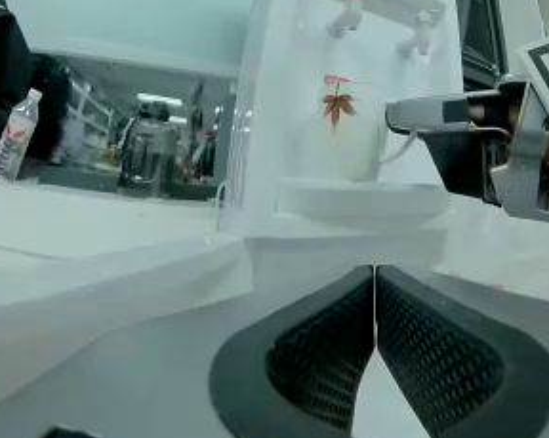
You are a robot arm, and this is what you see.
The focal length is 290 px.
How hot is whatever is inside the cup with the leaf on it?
The photo can't show its temperature.

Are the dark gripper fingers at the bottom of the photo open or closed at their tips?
Their tips are closed together.

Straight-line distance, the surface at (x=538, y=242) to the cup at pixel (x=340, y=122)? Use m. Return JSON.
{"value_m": 0.662}

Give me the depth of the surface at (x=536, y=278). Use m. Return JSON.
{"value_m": 0.543}

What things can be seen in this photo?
A white cup with a leaf design under a white dispenser, a clear plastic bottle, a glass jug-like container, a second robot gripper, and dark gripper fingers in front.

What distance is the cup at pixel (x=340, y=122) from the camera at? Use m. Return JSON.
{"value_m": 0.252}

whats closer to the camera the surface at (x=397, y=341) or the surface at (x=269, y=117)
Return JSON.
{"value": "surface at (x=397, y=341)"}

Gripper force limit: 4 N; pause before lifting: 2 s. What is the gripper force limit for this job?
4 N

